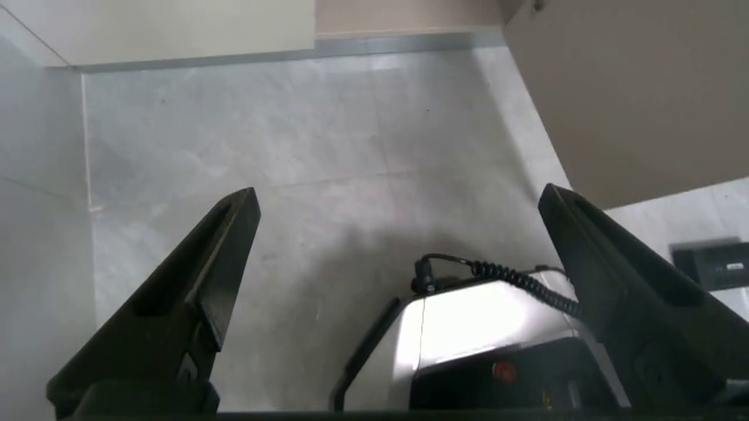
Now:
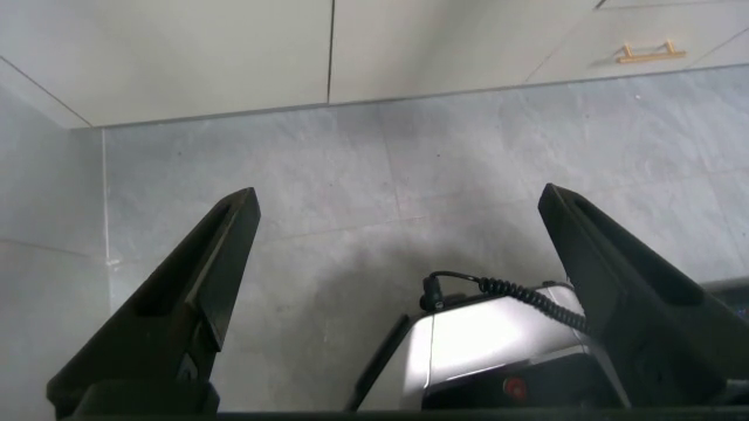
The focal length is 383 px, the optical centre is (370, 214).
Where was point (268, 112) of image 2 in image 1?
[254, 61]
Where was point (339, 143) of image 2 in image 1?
[327, 94]
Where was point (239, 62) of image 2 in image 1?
out of view
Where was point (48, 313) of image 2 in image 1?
[28, 250]
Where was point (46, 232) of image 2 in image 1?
[23, 168]
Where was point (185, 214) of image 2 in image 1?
[169, 162]
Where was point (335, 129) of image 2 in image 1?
[323, 80]
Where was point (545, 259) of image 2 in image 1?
[531, 215]
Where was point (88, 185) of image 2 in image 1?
[68, 128]
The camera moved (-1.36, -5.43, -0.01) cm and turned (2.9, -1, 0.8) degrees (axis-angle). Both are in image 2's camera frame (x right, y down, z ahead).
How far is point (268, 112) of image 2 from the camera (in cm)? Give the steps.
Match in image 1: (254, 61)
Lens distortion: small
Corrected for the turn = (254, 61) rotated by (-2.9, 1, -0.8) degrees = (261, 85)
Parallax in y = 85 - 112 = -27 px
Pixels from centre = 85 - 214 = -129 px
Depth = (focal length · move down - pixels from centre · move ahead) / parallax = (383 · (-5.43) - (-129) · (-0.01)) / (-27) = (-2079.69 - 1.29) / (-27) = -2080.98 / (-27) = 77.1 cm
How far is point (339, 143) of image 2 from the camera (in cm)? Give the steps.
Match in image 1: (327, 94)
Lens distortion: small
Corrected for the turn = (327, 94) rotated by (-2.9, 1, -0.8) degrees = (333, 116)
Parallax in y = 116 - 143 = -27 px
Pixels from centre = 116 - 214 = -98 px
Depth = (focal length · move down - pixels from centre · move ahead) / parallax = (383 · (-5.43) - (-98) · (-0.01)) / (-27) = (-2079.69 - 0.98) / (-27) = -2080.67 / (-27) = 77.1 cm
